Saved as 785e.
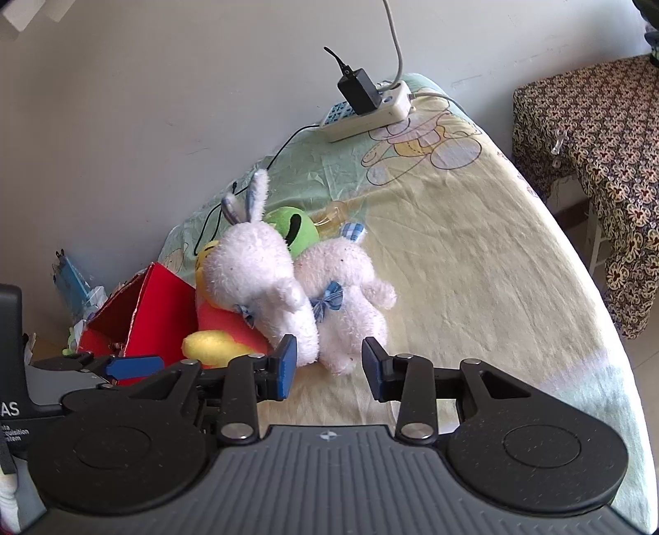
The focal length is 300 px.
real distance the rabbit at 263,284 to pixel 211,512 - 7.5 in.
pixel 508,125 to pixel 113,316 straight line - 36.6 in.
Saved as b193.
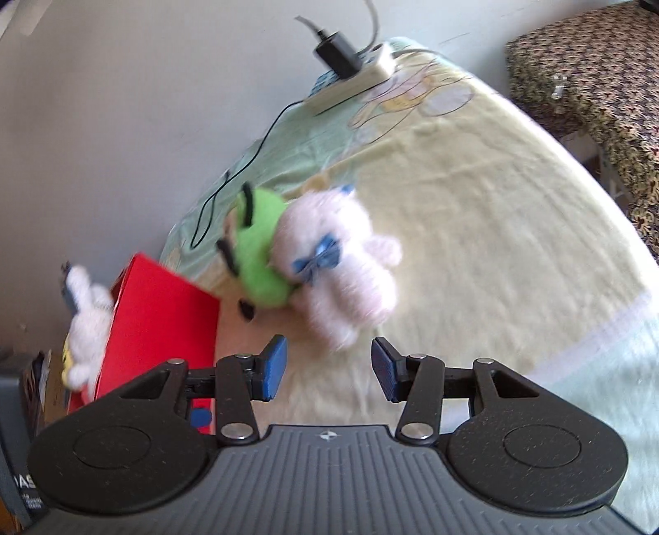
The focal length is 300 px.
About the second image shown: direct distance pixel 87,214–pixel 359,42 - 33.7 in.
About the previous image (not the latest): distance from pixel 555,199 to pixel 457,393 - 38.0 in.
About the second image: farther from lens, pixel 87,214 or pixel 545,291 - Pixel 87,214.
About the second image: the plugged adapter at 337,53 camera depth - 14.2 in.
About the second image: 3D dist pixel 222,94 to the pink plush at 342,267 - 21.7 in.
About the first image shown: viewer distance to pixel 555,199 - 29.4 in.
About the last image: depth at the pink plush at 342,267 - 8.1 in.
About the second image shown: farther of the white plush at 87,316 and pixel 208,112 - Pixel 208,112.
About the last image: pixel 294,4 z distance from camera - 16.6 in.
